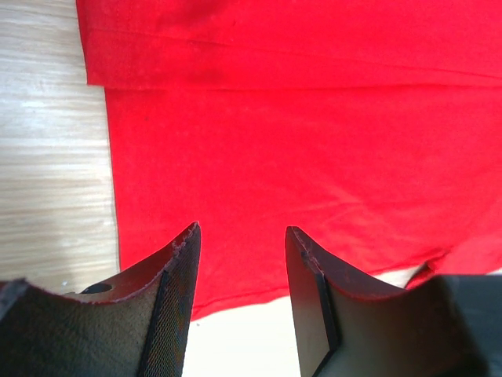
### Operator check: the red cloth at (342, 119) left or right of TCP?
right

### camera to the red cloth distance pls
It's about 0.236 m away.

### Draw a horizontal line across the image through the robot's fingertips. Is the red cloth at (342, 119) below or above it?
The red cloth at (342, 119) appears above the robot's fingertips in the image.

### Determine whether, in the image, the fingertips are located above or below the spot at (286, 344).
In the image, the fingertips are above the spot at (286, 344).

